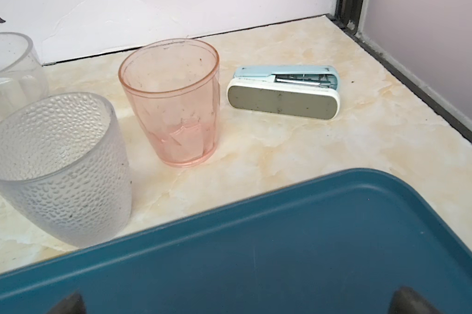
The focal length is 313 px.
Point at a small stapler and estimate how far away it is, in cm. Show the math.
Pixel: (282, 89)
Endpoints: (283, 65), (283, 114)
Size in the image = 114 - 65 = 49 px
Actual size: about 4.8 cm
Distance = focal length * actual size / size in the image = 313 * 4.8 / 49 = 30.7 cm
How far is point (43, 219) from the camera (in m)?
0.18
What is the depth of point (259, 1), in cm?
47.5
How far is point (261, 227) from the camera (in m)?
0.22
